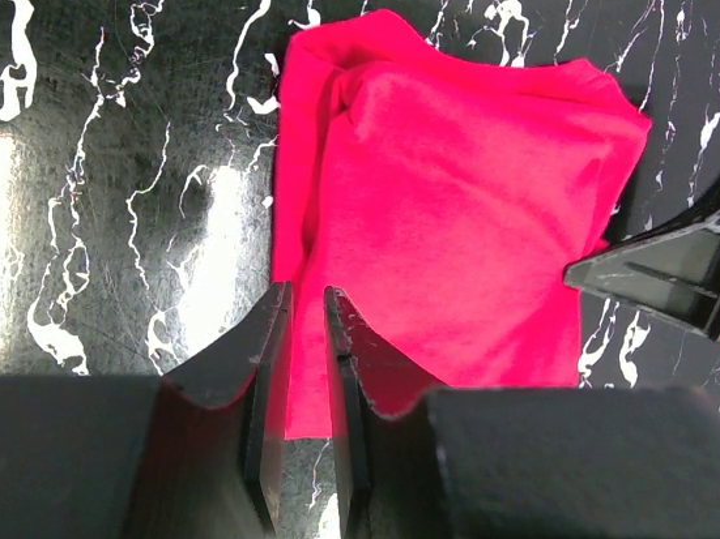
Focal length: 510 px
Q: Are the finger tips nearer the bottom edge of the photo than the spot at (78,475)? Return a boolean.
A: False.
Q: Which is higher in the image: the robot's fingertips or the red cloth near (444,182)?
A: In the image, the red cloth near (444,182) appears higher than the robot's fingertips.
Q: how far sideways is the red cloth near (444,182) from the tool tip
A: Looks like 7.0 cm right.
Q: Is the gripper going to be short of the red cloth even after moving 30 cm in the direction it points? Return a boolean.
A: false
